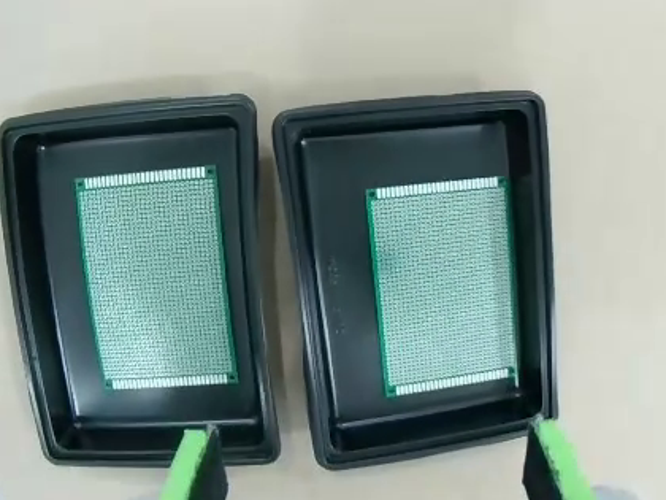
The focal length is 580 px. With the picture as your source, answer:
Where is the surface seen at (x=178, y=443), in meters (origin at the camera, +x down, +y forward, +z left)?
(0.107, 0.299, 0.087)

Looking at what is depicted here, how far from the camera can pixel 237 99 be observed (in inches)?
10.24

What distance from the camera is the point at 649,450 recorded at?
34.5 cm

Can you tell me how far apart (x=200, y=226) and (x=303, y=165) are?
0.062m

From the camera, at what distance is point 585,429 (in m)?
0.337

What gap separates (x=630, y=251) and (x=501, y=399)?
12.2 cm

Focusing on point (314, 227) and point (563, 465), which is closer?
point (563, 465)

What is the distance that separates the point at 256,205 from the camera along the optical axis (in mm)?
276

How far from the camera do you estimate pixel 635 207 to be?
1.042 feet

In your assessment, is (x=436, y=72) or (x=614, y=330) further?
(x=614, y=330)

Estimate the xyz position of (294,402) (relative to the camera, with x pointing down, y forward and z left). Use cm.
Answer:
(8.7, 31.9, 2.3)

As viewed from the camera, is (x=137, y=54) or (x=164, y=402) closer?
(x=137, y=54)

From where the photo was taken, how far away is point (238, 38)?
28.9 centimetres

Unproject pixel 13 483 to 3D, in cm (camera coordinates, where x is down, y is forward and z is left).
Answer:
(15.1, 31.5, 21.3)

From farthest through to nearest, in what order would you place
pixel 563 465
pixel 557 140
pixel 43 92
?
pixel 557 140 → pixel 43 92 → pixel 563 465

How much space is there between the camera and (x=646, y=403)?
339 millimetres

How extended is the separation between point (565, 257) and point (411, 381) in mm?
116

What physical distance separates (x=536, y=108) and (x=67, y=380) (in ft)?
0.978

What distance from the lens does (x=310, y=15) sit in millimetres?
290

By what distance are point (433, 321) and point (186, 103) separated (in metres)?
0.176

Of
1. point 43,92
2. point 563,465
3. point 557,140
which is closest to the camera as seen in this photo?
point 563,465

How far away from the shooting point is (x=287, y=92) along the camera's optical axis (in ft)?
0.967
